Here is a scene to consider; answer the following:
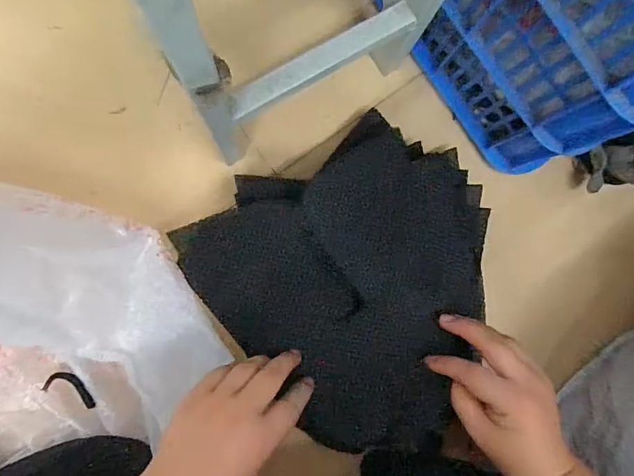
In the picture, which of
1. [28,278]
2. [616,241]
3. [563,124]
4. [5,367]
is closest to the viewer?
[28,278]

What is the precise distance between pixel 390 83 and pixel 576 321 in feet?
1.13

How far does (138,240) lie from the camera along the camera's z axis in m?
0.40

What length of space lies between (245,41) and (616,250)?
0.47m

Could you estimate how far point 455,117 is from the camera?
1.593 feet

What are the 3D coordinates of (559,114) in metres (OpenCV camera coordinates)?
(0.203, -0.103, 0.369)

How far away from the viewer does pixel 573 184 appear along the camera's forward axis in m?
0.49

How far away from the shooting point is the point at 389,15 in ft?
1.19

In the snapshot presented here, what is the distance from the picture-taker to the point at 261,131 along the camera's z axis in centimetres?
46.8

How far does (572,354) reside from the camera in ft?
1.67

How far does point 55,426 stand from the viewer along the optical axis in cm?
42.2

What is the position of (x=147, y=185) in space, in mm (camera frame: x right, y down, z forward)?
(-185, -58, 483)

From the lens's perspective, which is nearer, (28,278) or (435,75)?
(28,278)

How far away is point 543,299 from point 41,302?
1.645ft

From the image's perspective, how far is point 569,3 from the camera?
29.5cm

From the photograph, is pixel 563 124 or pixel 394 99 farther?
pixel 394 99

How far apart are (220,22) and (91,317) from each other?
0.988 feet

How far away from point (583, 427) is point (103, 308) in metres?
0.45

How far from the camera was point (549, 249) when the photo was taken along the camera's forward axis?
0.50 metres

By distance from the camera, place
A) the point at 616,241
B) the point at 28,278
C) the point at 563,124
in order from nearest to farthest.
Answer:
the point at 28,278
the point at 563,124
the point at 616,241

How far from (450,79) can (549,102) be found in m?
0.13

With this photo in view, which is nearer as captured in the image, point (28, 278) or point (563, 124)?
point (28, 278)

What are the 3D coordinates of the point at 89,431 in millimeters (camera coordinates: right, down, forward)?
(-221, 188, 429)
